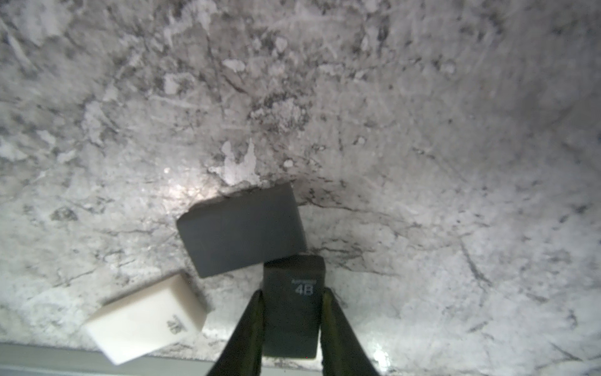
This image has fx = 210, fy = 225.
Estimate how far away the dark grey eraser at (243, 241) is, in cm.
7.5
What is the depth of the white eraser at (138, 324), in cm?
9.0
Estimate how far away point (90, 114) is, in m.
0.08
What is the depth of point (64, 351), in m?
0.11
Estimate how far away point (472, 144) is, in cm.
8.0
